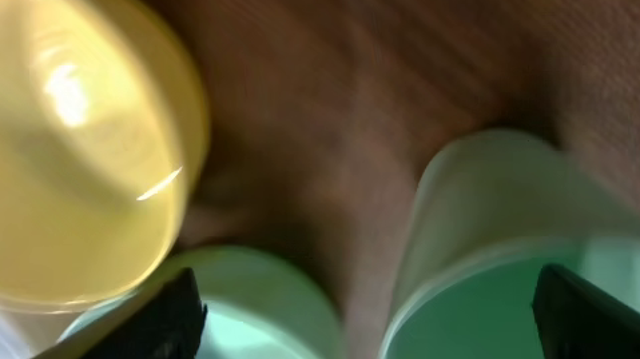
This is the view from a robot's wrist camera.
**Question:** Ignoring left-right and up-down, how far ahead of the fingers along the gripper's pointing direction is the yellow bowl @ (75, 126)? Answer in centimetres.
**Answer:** 8.8 cm.

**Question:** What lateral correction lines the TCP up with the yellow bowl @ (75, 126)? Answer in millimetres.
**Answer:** Left 120 mm.

